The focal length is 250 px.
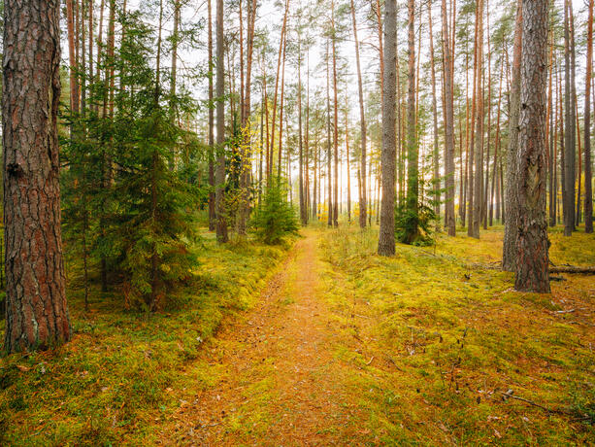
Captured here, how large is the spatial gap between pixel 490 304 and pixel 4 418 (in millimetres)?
7062

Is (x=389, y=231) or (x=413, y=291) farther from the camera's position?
(x=389, y=231)

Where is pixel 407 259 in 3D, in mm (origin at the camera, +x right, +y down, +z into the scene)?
(3896, 1304, 9085)

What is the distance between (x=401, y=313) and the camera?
4909 millimetres

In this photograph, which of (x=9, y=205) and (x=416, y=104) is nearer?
(x=9, y=205)

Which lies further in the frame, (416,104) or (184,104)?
(416,104)

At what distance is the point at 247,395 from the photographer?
121 inches

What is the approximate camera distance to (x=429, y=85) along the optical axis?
18.8 metres

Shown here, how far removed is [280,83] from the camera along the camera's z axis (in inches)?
764

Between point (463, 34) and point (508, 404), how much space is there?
68.4 feet

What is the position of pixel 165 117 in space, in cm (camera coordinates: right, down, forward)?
(-241, -193, 438)

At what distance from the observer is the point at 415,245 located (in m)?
12.0

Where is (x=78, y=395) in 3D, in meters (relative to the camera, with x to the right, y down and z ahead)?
(-2.31, 1.79, 2.48)

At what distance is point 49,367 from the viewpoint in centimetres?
260

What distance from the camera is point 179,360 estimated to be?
3.44m

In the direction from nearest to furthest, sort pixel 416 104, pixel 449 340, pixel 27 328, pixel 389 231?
pixel 27 328, pixel 449 340, pixel 389 231, pixel 416 104

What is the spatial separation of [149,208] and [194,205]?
76 centimetres

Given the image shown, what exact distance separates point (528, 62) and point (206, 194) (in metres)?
7.30

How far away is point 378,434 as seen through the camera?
7.95 ft

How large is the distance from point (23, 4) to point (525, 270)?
9157mm

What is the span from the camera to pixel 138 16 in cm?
482

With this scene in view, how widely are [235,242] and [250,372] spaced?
7.26m

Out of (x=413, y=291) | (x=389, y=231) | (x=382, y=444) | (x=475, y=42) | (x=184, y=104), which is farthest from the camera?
(x=475, y=42)
